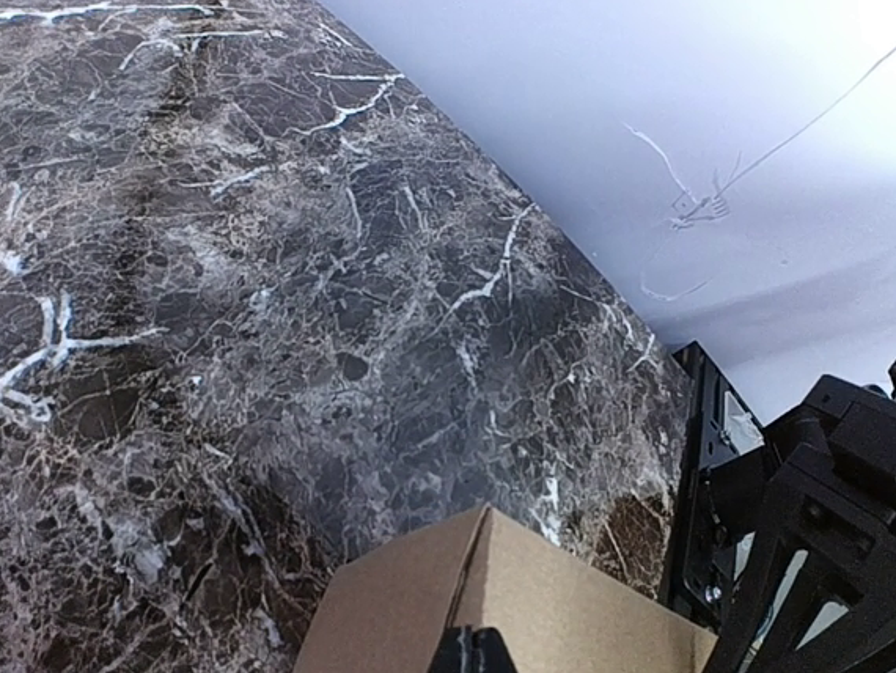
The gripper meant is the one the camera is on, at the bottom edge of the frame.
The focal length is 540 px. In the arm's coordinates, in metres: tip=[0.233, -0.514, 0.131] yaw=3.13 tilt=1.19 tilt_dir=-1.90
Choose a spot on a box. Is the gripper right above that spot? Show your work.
Box: at (609, 661)
Spot straight below the gripper: (362, 666)
Offset right in the picture: about 0.048 m
Offset up in the picture: about 0.000 m
Picture right, in the arm's axes = (cos(yaw), sin(yaw)) = (cos(3.13), sin(3.13)) = (-1.000, 0.012)
Picture up, in the arm's axes = (-sin(yaw), cos(yaw)) = (-0.012, -1.000)
Move = offset right * picture right + offset up * picture up = 0.048 * (-1.000, 0.012) + 0.000 * (-0.012, -1.000) = (-0.048, 0.001) m
New position = tip + move = (0.233, -0.514) + (-0.048, 0.001) = (0.185, -0.513) m
Distance to move = sqrt((-0.048)^2 + 0.001^2) = 0.048 m
Lined up (within 0.02 m)? 0.048 >= 0.02, so no
